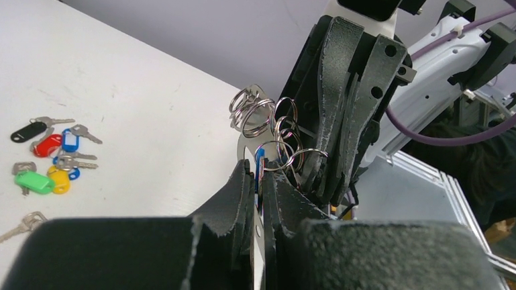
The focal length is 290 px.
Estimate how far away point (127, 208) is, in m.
0.422
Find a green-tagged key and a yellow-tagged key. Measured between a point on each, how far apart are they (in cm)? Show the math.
Green-tagged key: at (31, 180), depth ≈ 38.4 cm
Yellow-tagged key: at (58, 175), depth ≈ 40.5 cm
Offset in the image plane ≈ 2.1 cm
Depth offset = 40.5 − 38.4 = 2.1 cm
Straight-line distance = √(offset in the image plane² + depth offset²) = √(2.1² + 2.1²) = 3.0 cm
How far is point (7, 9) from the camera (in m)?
0.587
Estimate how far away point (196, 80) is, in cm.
70.3
